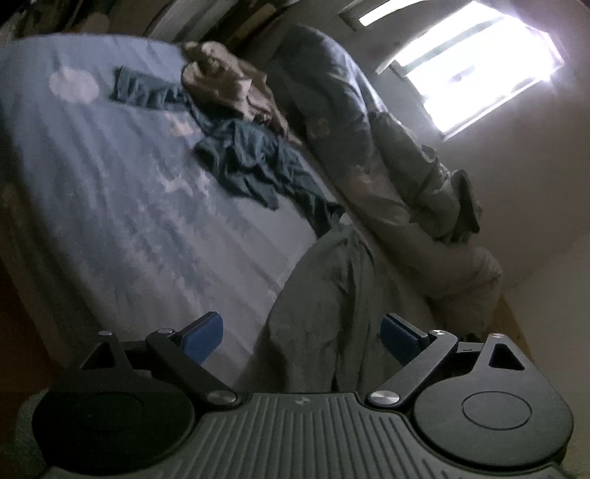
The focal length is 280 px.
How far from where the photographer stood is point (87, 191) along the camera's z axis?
21.4 centimetres

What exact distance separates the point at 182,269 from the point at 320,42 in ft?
3.086

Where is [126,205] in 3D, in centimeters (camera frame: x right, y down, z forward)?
(-18.8, -4.9, 25.0)

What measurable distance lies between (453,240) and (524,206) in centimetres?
78.4

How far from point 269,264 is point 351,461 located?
1.212 feet

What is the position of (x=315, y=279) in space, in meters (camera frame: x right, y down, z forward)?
(0.022, 0.046, 0.454)

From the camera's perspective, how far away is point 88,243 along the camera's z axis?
0.199 metres

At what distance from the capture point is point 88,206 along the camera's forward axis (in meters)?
0.210

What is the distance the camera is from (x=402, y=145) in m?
0.874

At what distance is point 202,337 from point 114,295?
15.1 centimetres

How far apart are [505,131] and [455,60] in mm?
480

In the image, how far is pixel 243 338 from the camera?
0.300 meters

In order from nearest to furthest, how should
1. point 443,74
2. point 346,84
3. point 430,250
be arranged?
point 346,84
point 430,250
point 443,74

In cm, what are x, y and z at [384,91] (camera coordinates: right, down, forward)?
(41.0, -79.7, 118.0)

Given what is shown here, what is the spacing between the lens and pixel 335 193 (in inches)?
33.02

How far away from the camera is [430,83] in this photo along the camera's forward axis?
120.7 centimetres

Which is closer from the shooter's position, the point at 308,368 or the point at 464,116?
the point at 308,368

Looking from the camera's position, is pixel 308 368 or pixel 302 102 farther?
pixel 302 102

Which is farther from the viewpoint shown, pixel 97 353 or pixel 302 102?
pixel 302 102

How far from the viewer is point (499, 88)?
1.080 metres

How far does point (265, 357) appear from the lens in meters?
0.311

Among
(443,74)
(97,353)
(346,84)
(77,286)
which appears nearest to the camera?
(97,353)

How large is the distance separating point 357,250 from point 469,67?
54.03 inches
